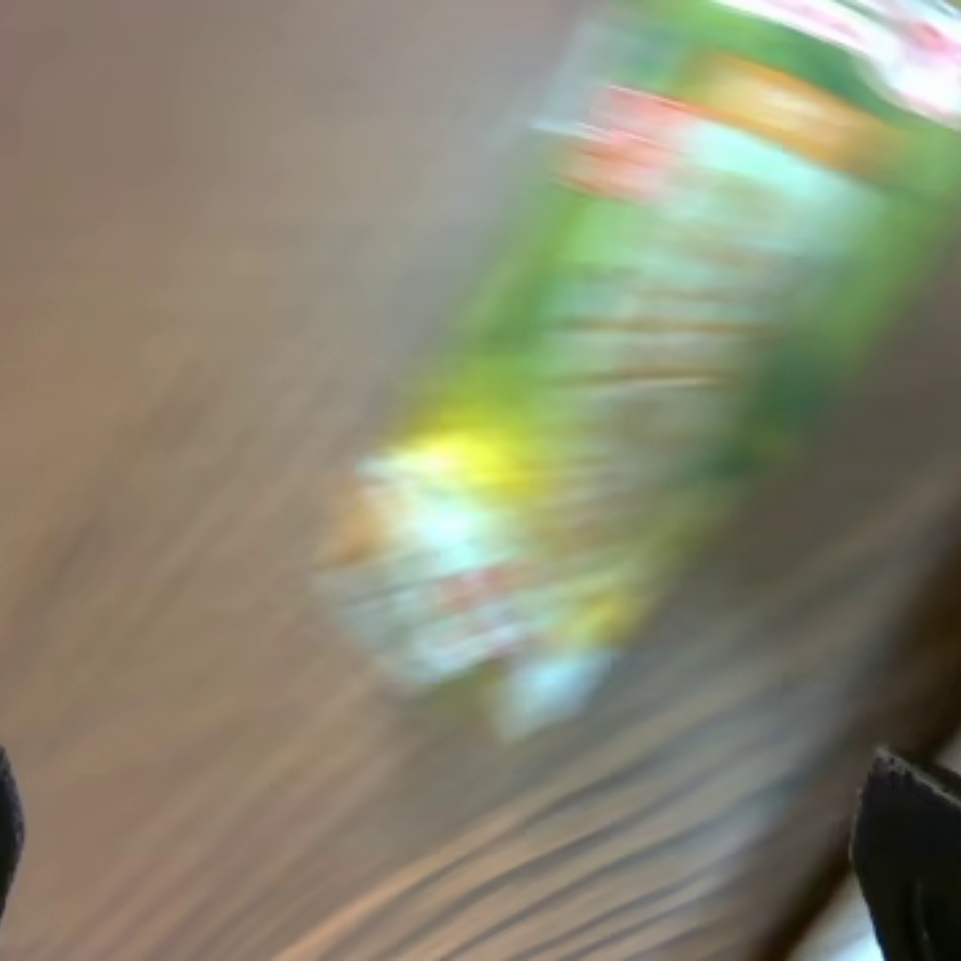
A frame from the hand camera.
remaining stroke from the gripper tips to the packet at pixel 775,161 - 10.8 centimeters.
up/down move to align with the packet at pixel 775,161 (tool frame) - 5.7 centimeters up.
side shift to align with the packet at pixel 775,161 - 6.7 centimeters right.
